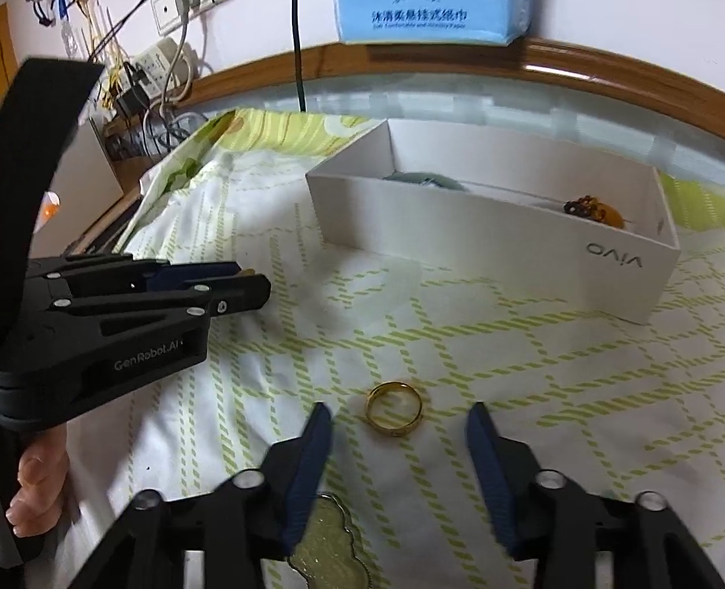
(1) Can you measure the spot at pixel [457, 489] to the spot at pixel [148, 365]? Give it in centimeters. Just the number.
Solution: 10.7
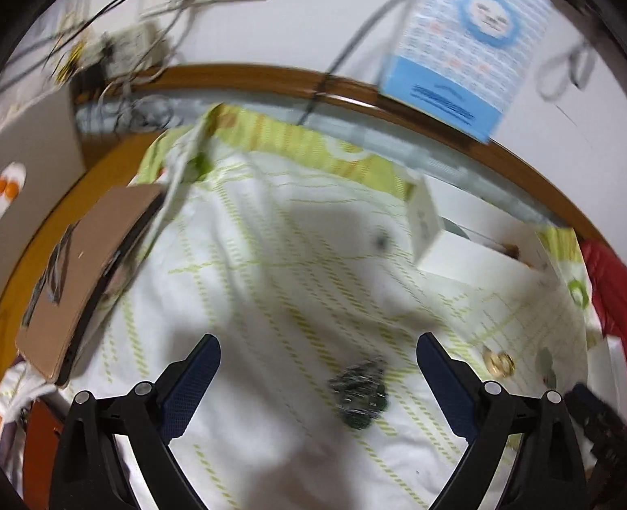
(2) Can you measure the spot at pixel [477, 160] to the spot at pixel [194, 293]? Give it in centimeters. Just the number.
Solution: 36.9
